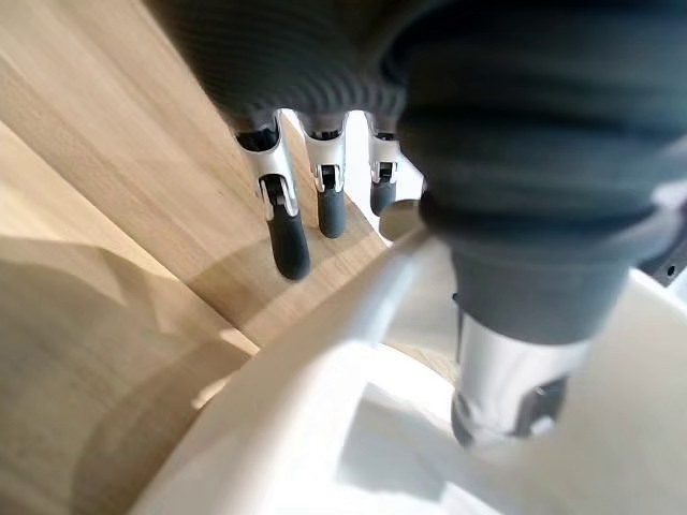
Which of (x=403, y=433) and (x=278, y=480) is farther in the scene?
(x=403, y=433)

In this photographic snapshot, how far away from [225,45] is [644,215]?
0.077 m

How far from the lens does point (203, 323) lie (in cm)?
9.3

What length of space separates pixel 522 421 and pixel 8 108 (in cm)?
13.8

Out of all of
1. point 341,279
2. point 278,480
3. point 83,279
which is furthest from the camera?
point 341,279

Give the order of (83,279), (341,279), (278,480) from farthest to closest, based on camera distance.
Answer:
(341,279) → (83,279) → (278,480)

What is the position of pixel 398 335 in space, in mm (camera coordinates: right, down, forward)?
(12, 17, 83)

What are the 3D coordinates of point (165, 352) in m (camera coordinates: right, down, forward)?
(-0.047, 0.021, 0.081)

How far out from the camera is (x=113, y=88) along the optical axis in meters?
0.081

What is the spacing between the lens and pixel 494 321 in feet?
0.208

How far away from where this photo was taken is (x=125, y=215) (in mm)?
86

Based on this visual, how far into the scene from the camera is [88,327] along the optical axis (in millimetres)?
70

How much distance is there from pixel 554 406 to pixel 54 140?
0.427ft

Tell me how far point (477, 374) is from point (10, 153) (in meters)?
0.116

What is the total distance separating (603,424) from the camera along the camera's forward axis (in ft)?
0.413

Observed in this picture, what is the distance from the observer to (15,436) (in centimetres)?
6.1

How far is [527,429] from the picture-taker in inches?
2.90

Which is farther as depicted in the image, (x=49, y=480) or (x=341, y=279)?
(x=341, y=279)

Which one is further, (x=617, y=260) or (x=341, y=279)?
(x=341, y=279)

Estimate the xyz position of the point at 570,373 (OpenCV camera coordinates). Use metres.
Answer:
(0.043, 0.021, 0.064)

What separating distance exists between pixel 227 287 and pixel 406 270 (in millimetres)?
56

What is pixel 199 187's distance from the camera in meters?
0.092

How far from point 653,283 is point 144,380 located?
149mm
